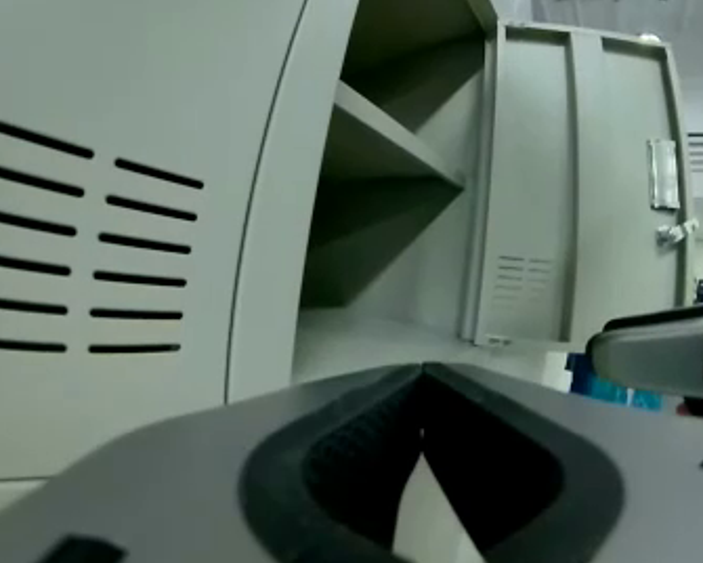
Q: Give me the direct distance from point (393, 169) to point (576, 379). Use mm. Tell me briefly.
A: About 1473 mm.
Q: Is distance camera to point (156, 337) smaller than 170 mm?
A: yes
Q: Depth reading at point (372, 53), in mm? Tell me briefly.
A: Maybe 465 mm.
